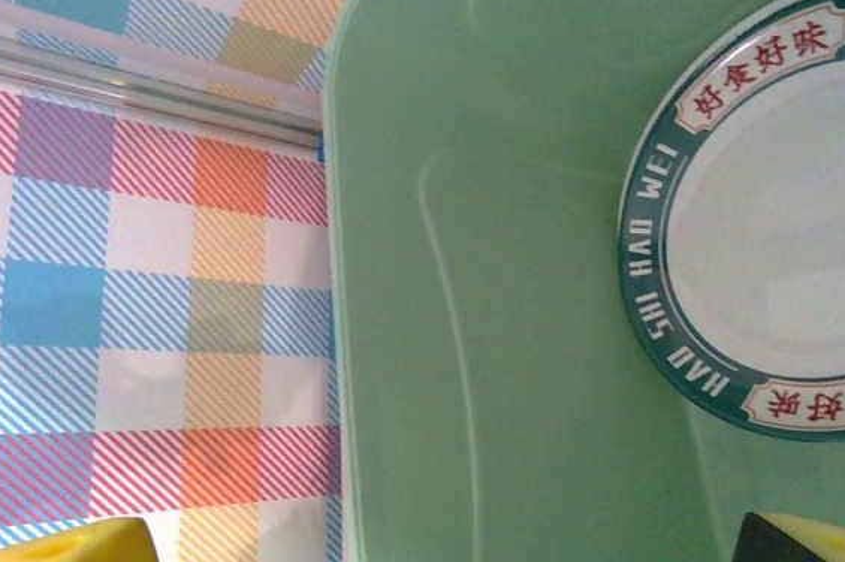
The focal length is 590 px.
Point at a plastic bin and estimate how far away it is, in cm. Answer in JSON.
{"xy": [551, 505], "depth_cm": 25.4}
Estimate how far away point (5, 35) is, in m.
0.573
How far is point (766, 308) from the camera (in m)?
0.262
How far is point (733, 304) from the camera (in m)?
0.271
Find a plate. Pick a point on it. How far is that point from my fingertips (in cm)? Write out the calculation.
Where the fingertips would meet: at (445, 546), depth ~ 9.3 cm
Plate: at (769, 221), depth ~ 26.4 cm
Forward = object depth - fingertip depth = 26.4 - 9.3 = 17.1 cm
Right of the fingertips ~ 15.0 cm
Down from the fingertips ~ -8.2 cm
Distance = sqrt(forward**2 + right**2 + down**2) = sqrt(17.1**2 + 15.0**2 + (-8.2)**2) = 24.2 cm
